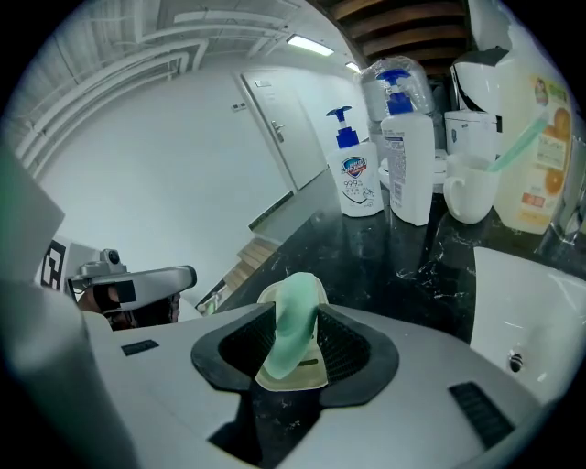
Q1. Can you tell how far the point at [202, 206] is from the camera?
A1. 1380 millimetres.

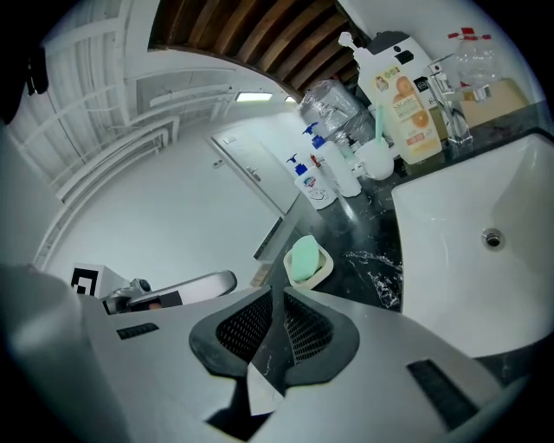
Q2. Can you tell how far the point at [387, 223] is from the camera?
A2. 171 millimetres.

